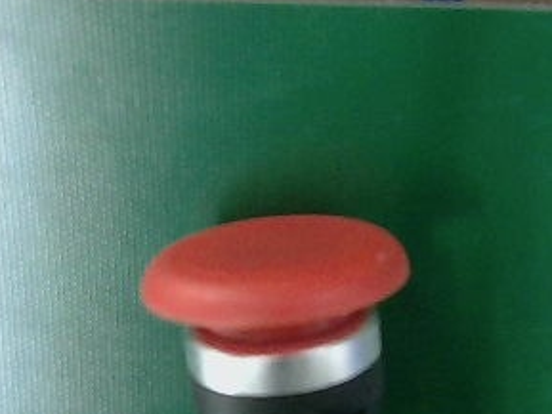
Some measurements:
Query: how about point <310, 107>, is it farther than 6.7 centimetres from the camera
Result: yes
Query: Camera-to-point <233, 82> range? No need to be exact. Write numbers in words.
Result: fifteen centimetres
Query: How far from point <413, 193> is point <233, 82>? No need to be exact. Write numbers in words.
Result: three centimetres
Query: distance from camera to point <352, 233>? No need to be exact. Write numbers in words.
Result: fourteen centimetres
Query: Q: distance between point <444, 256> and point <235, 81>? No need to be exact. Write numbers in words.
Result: five centimetres
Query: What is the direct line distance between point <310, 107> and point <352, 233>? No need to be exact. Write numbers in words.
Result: two centimetres
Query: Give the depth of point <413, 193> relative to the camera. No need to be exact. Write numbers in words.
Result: fifteen centimetres
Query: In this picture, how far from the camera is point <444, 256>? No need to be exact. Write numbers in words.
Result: fifteen centimetres
